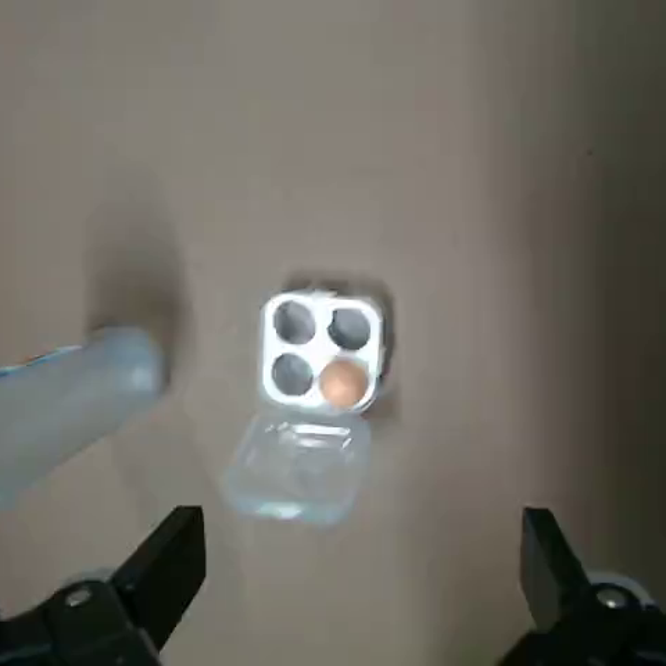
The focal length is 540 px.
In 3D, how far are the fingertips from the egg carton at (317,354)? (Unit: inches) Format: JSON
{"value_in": 12.7}
